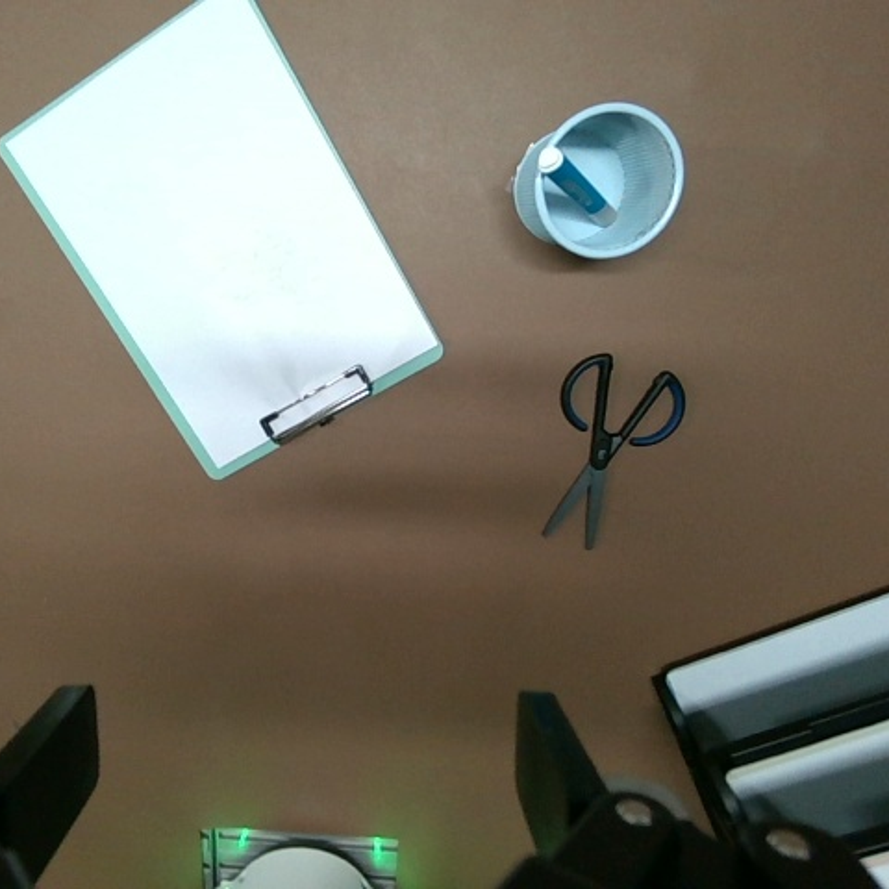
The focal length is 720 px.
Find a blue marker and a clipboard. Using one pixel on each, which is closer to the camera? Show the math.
Blue marker: at (554, 165), depth ≈ 41.8 cm
Clipboard: at (184, 175), depth ≈ 53.9 cm
Compare the depths: 41.8 < 53.9
Answer: blue marker
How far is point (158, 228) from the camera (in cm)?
55.1
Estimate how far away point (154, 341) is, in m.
0.57
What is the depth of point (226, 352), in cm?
57.4
